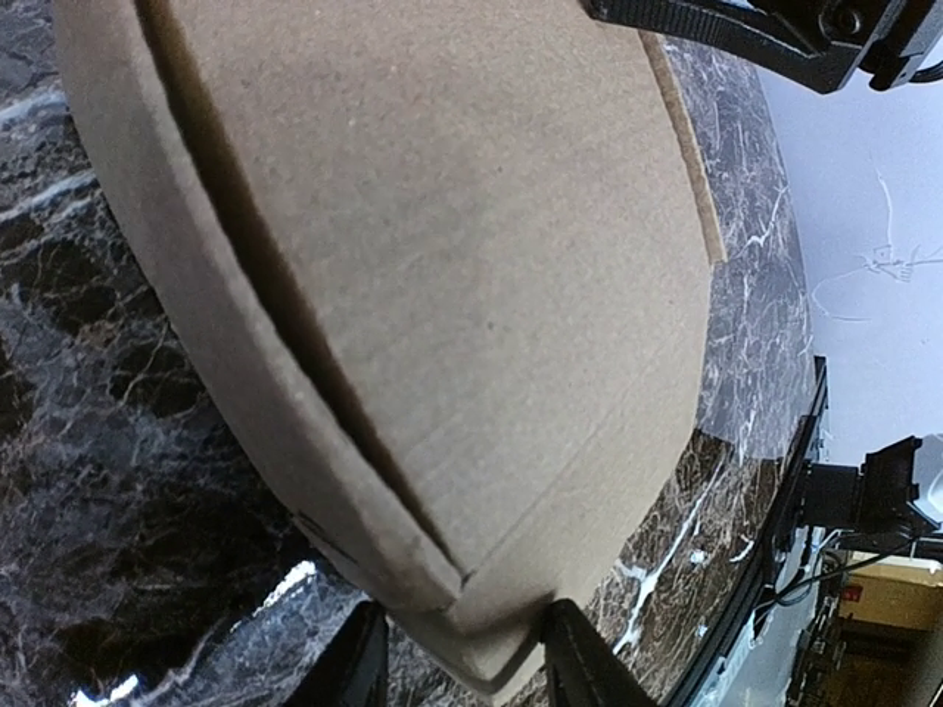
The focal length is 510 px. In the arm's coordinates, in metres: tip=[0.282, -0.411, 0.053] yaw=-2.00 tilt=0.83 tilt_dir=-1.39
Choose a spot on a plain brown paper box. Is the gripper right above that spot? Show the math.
Plain brown paper box: pixel (420, 224)
Going straight down, the gripper lands at: (471, 623)
Offset right in the image: about -0.022 m
Offset up in the image: about 0.071 m
Image right, in the arm's axes = (cos(yaw), sin(yaw)) = (cos(-2.00), sin(-2.00)) = (-0.416, -0.909)
Image up, in the arm's axes = (-sin(yaw), cos(yaw)) = (0.909, -0.416)
Move = offset right * image right + offset up * image up = -0.022 * (-0.416, -0.909) + 0.071 * (0.909, -0.416) = (0.074, -0.010) m
Goal = tip + move = (0.282, -0.411) + (0.074, -0.010) = (0.356, -0.421) m
Distance to move = sqrt(0.074^2 + (-0.010)^2) = 0.075 m
Lined up (within 0.02 m)? 0.075 >= 0.02, so no
